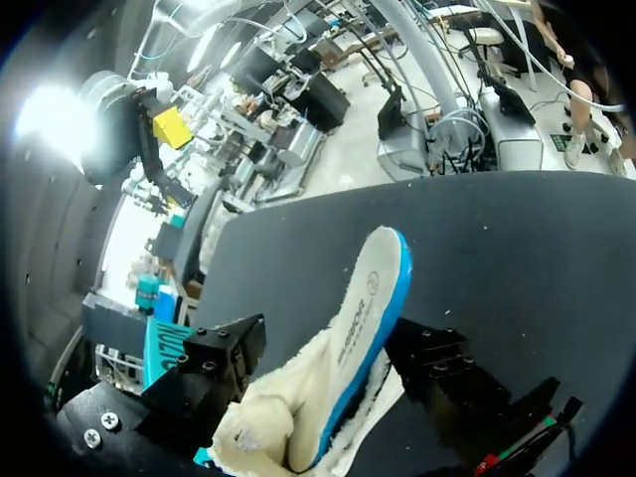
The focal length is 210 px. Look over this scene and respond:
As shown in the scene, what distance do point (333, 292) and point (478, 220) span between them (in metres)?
0.169

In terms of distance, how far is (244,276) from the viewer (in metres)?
0.391

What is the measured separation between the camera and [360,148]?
60.47 inches

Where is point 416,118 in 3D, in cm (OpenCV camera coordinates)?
(45.0, -60.6, 80.8)

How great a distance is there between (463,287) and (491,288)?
0.025 metres

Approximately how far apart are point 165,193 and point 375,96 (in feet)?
7.216

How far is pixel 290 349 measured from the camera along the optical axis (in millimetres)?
240

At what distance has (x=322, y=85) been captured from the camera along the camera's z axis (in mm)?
1645

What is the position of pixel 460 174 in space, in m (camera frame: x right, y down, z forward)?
(0.141, -0.072, 0.175)

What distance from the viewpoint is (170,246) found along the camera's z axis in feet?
5.620

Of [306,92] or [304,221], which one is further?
[306,92]

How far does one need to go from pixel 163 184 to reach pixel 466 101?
44.45 inches

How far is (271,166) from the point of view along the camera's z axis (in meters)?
2.134

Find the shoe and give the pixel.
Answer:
[363, 318]

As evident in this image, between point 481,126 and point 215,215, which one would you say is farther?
point 215,215

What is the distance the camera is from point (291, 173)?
196.6cm

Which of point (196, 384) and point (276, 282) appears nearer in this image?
point (196, 384)

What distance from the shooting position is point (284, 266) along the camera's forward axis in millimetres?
312
